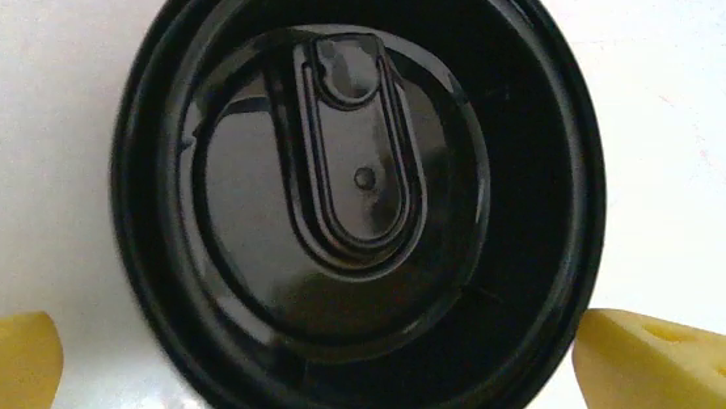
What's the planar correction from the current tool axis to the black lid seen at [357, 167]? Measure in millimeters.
Move the gripper 8 millimeters to the right and 24 millimeters up.
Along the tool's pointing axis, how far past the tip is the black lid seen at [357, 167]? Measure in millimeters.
That'd be 21 millimeters.
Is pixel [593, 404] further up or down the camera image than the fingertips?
Pixel [593, 404] is further down in the camera image.
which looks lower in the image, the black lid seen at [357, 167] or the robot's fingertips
The robot's fingertips are lower in the image.
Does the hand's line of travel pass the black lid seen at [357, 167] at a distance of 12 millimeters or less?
No
